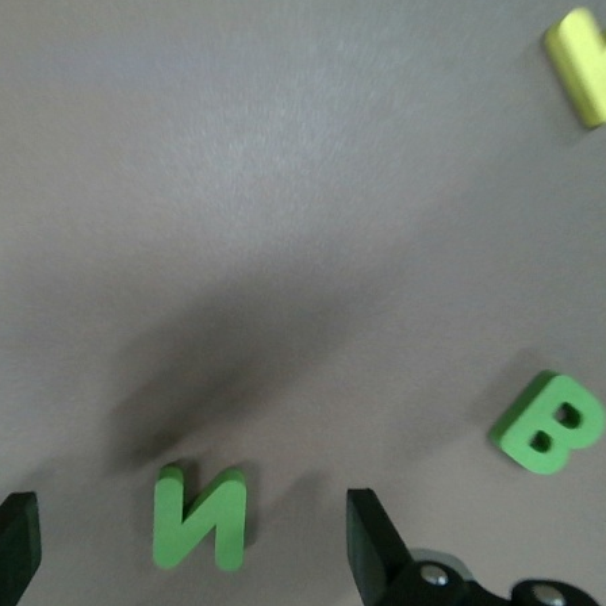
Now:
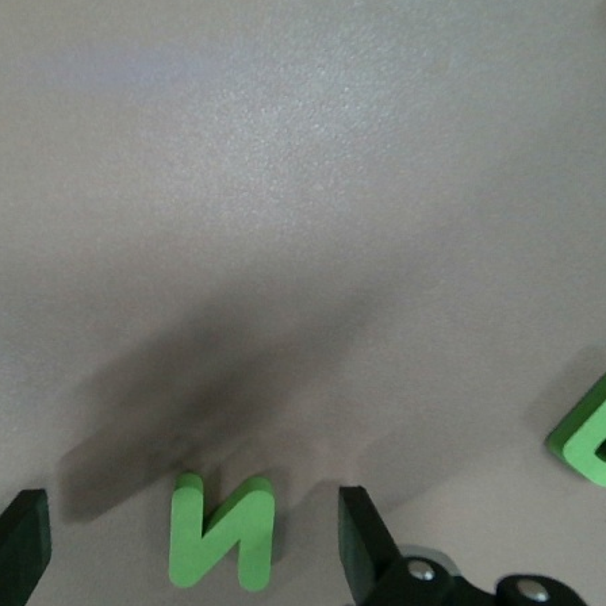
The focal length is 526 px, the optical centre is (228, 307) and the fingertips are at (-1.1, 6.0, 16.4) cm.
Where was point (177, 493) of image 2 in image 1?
[160, 484]
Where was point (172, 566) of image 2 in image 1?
[156, 549]
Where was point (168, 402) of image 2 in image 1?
[159, 400]
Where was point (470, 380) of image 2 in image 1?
[419, 381]
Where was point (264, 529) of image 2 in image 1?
[237, 516]
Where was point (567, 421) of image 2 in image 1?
[505, 415]
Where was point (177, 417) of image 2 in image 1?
[164, 414]
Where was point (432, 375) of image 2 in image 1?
[385, 376]
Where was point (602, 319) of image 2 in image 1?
[535, 326]
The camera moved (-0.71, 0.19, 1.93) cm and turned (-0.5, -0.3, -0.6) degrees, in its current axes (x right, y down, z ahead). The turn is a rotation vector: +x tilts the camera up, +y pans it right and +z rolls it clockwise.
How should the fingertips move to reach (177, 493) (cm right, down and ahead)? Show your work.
In image 1: (160, 484)
Lens distortion: small
Corrected for the turn = (160, 484) rotated by (0.5, 0.3, 0.6) degrees = (161, 478)
Shift in x = 161 - 177 = -16 px
Pixels from centre = 161 - 228 = -67 px
Depth = (focal length * move right - pixels from centre * move ahead) / shift = (526 * (-0.71) - (-67) * 1.93) / (-16) = (-373.46 - (-129.31)) / (-16) = -244.15 / (-16) = 15.3 cm
Right of the camera = (x - centre x) * depth / focal length = (177 - 228) * 15.3 / 526 = -1.5 cm
Down from the camera = (y - centre y) * depth / focal length = (493 - 307) * 15.3 / 526 = 5.4 cm
Offset = (right, down, depth) - fingertips = (-1.5, 5.4, 15.3) - (-1.1, 6.0, 16.4) = (-0.4, -0.6, -1.1) cm
Between the fingers? yes
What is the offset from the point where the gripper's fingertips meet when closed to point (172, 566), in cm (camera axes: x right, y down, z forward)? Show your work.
In image 1: (156, 549)
Lens distortion: small
Corrected for the turn = (156, 549) rotated by (0.5, 0.3, 0.6) degrees = (157, 543)
Shift in y = 543 - 566 = -23 px
Pixels from centre = 543 - 307 = 236 px
Depth = (focal length * move down - pixels from centre * move ahead) / shift = (526 * 0.19 - 236 * 1.93) / (-23) = (99.94 - 455.48) / (-23) = -355.54 / (-23) = 15.5 cm
Right of the camera = (x - centre x) * depth / focal length = (172 - 228) * 15.5 / 526 = -1.7 cm
Down from the camera = (y - centre y) * depth / focal length = (566 - 307) * 15.5 / 526 = 7.6 cm
Offset = (right, down, depth) - fingertips = (-1.7, 7.6, 15.5) - (-1.1, 6.0, 16.4) = (-0.6, 1.6, -0.9) cm
Between the fingers? maybe
